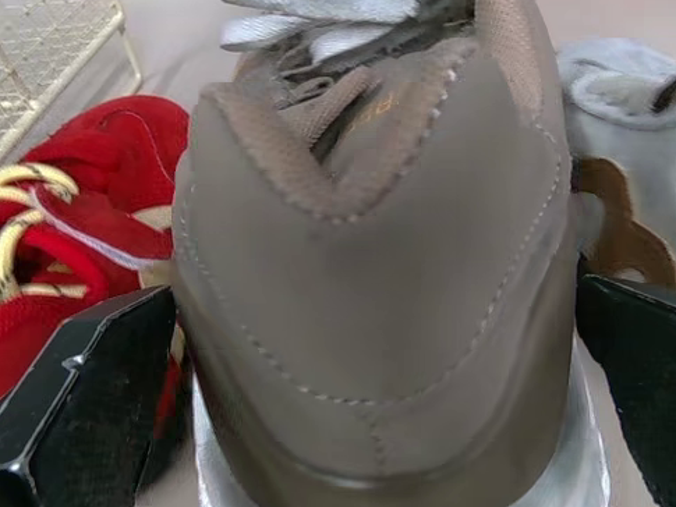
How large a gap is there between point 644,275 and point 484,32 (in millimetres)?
63

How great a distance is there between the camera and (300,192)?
0.199 feet

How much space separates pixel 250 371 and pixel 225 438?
0.020 meters

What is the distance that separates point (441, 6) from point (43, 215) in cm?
11.1

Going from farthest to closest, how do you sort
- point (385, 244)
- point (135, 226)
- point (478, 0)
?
point (135, 226) > point (478, 0) > point (385, 244)

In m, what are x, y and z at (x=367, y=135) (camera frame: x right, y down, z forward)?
(0.004, -0.015, 0.068)

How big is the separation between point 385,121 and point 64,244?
0.340 ft

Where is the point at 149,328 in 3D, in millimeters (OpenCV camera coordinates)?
(-30, 12, 85)

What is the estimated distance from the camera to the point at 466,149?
62 mm

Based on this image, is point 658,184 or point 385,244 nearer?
point 385,244

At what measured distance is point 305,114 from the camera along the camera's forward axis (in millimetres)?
90

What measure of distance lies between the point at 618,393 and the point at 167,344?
7.3 cm

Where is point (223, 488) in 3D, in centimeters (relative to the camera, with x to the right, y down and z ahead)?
(-2.0, 4.2, 9.6)

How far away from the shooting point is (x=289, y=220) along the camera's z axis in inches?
2.39

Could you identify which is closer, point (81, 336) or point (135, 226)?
point (81, 336)

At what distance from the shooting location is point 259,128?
6.6 cm

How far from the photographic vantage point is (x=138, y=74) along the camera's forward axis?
0.290 meters

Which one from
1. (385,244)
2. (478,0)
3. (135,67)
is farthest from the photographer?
(135,67)

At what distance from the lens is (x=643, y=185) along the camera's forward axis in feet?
0.369

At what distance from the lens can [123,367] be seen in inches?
2.95

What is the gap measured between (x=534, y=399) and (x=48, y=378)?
6.6 centimetres

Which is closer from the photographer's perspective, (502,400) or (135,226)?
(502,400)

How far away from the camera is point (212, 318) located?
0.250 ft
